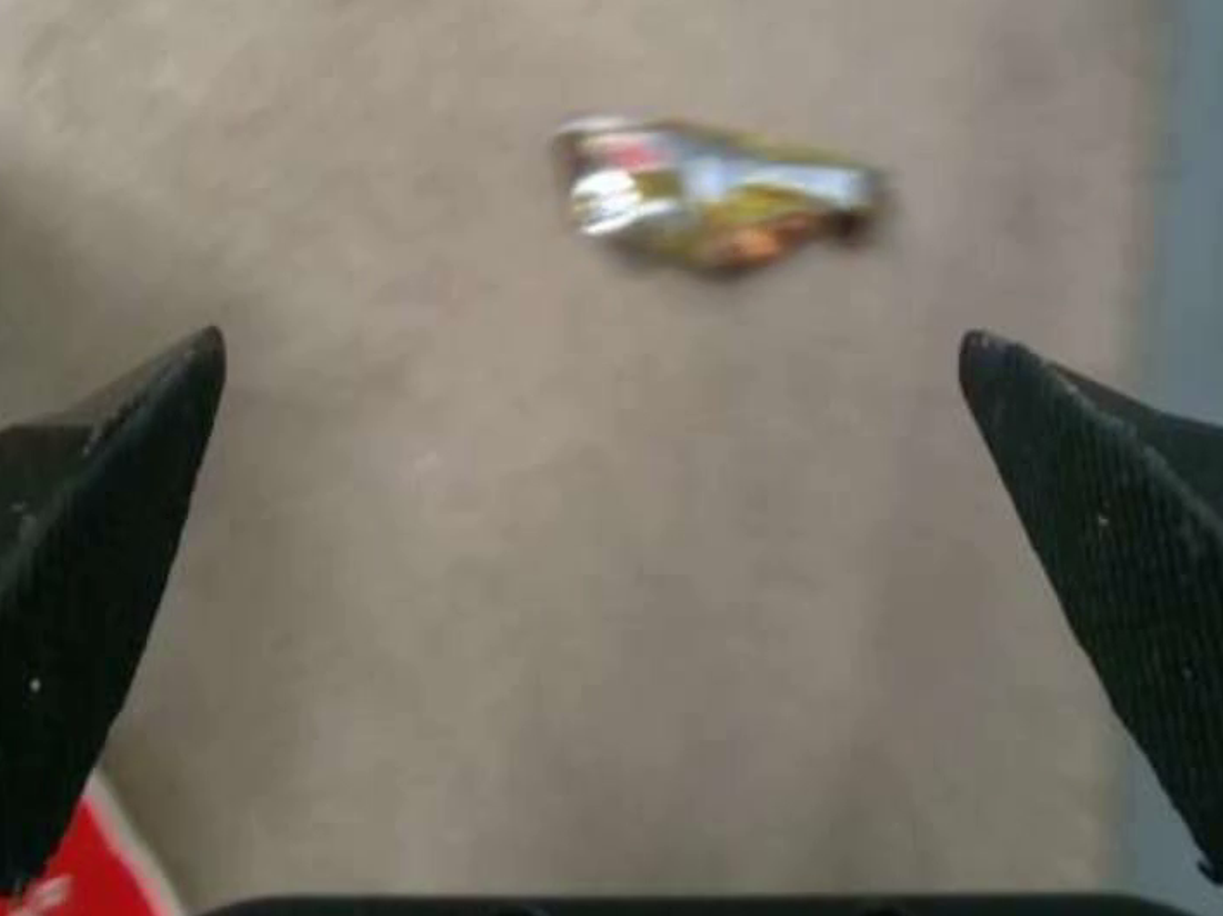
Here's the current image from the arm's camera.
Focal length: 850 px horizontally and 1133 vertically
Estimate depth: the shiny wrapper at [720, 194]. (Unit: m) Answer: Looks like 0.524 metres.
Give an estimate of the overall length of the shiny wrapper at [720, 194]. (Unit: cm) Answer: close to 19.1 centimetres
